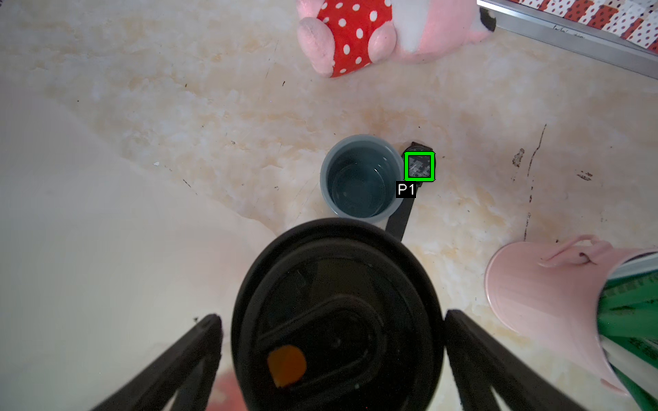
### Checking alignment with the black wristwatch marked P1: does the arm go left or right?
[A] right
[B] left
[A] right

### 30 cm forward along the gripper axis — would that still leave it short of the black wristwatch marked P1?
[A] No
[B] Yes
[A] No

